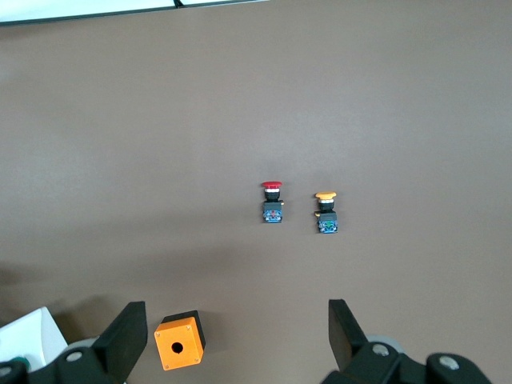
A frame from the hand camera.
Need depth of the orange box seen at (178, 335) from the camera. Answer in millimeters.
572 millimeters or so.
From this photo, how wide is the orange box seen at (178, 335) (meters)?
I'd put it at 0.09 meters.
